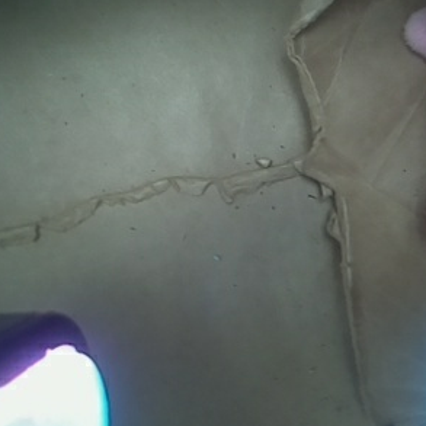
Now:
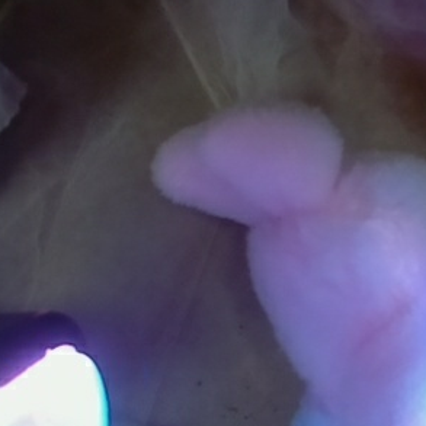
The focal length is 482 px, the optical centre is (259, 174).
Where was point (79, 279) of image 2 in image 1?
[354, 84]
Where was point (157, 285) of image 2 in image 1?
[394, 101]
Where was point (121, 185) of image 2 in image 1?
[387, 33]
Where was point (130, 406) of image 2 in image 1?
[364, 169]
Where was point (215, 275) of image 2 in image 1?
out of view
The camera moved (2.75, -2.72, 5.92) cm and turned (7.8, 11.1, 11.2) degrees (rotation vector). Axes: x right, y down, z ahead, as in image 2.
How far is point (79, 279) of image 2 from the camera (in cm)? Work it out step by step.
Same point in image 1: (354, 84)
Lens distortion: small
With the camera's turn undone = (354, 84) rotated by (-7.8, -11.1, -11.2) degrees = (247, 144)
Parallax in x = 247 − 79 = 168 px
Pixels from centre = 247 − 259 = -12 px
Depth = (focal length × move right − pixels from centre × move ahead) / parallax = (482 × 2.75 − (-12) × 5.92) / 168 = (1325.5 − (-71.04)) / 168 = 1396.54 / 168 = 8.3 cm
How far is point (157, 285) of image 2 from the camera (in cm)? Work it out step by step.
Same point in image 1: (394, 101)
Lens distortion: small
With the camera's turn undone = (394, 101) rotated by (-7.8, -11.1, -11.2) degrees = (287, 153)
Parallax in y = 153 − 285 = -132 px
Pixels from centre = 153 − 174 = -21 px
Depth = (focal length × move down − pixels from centre × move ahead) / parallax = (482 × (-2.72) − (-21) × 5.92) / (-132) = (-1311.04 − (-124.32)) / (-132) = -1186.72 / (-132) = 9.0 cm
